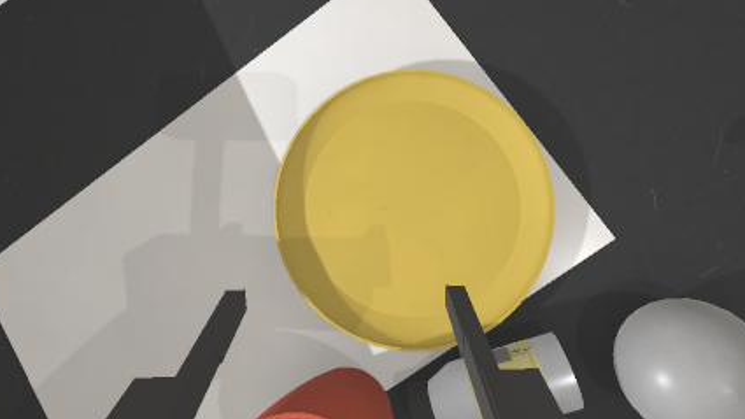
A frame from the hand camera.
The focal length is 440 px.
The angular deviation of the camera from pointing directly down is 9 degrees.
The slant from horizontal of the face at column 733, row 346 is 36 degrees.
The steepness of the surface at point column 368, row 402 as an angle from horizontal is 83 degrees.
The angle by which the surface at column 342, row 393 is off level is 84 degrees.
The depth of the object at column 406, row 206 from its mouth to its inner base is 0.5 in.
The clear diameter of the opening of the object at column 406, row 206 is 7.1 in.
